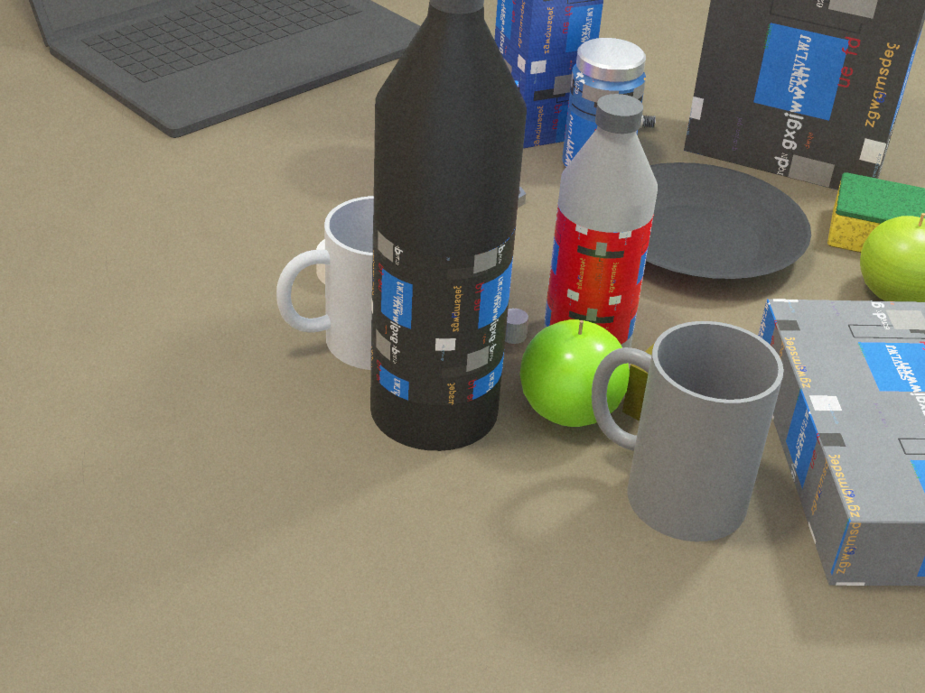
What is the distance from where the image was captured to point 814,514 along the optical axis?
0.83 m

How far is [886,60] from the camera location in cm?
109.2

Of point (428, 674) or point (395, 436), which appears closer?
point (428, 674)

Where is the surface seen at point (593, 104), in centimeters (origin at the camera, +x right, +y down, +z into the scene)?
(11.0, -20.3, 111.3)

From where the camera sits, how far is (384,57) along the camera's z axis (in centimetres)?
131.2

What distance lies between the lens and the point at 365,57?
4.270ft

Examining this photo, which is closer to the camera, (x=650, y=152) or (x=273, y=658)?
(x=273, y=658)

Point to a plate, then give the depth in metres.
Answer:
(723,223), 1.113 metres

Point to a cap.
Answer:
[516, 326]

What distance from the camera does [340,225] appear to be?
934mm

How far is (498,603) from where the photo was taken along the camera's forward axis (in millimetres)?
780

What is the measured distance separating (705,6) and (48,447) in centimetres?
92.4

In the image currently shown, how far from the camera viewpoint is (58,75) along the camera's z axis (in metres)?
1.26

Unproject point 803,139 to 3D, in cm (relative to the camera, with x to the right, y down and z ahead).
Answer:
(29.7, -18.1, 116.0)

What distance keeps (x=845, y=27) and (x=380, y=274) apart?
1.653ft

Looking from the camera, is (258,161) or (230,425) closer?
(230,425)

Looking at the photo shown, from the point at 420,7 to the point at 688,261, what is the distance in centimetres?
51.9

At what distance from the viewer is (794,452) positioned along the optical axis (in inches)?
34.44

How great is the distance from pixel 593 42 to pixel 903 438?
0.46m
